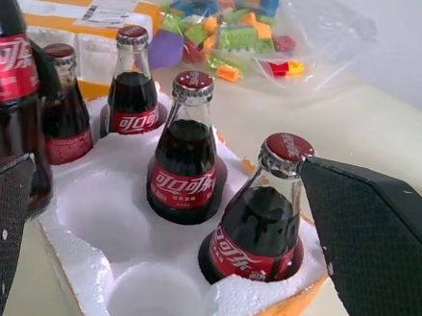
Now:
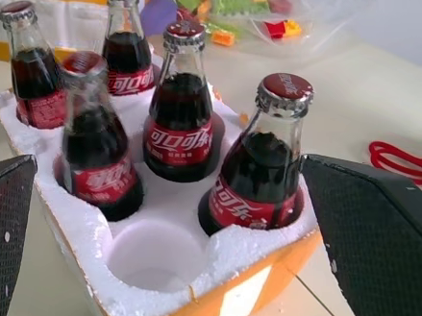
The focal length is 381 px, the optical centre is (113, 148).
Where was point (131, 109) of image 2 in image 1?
[136, 148]
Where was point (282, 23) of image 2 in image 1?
[285, 63]
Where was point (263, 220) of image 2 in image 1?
[263, 272]
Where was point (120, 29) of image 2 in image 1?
[128, 69]
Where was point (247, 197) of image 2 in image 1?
[247, 249]
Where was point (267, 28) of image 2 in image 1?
[271, 68]
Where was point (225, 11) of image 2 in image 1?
[230, 46]
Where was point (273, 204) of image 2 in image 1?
[272, 257]
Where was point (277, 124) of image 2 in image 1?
[278, 182]
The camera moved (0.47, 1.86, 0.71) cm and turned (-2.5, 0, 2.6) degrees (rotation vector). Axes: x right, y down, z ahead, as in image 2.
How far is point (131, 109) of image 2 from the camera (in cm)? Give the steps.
In image 1: (136, 148)
Lens distortion: small
Corrected for the turn = (136, 148) rotated by (2.5, 0, -2.6) degrees = (136, 130)
Shift in y = 130 - 109 = 21 px
Pixels from centre = 130 - 148 = -18 px
Depth = (focal length * move down - pixels from centre * move ahead) / shift = (381 * 1.86 - (-18) * 0.71) / 21 = (708.66 - (-12.78)) / 21 = 721.44 / 21 = 34.4 cm
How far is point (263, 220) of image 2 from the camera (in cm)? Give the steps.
In image 1: (263, 272)
Lens distortion: small
Corrected for the turn = (263, 272) rotated by (2.5, 0, -2.6) degrees = (266, 247)
Shift in y = 247 - 220 = 27 px
Pixels from centre = 247 - 148 = 99 px
Depth = (focal length * move down - pixels from centre * move ahead) / shift = (381 * 1.86 - 99 * 0.71) / 27 = (708.66 - 70.29) / 27 = 638.37 / 27 = 23.6 cm
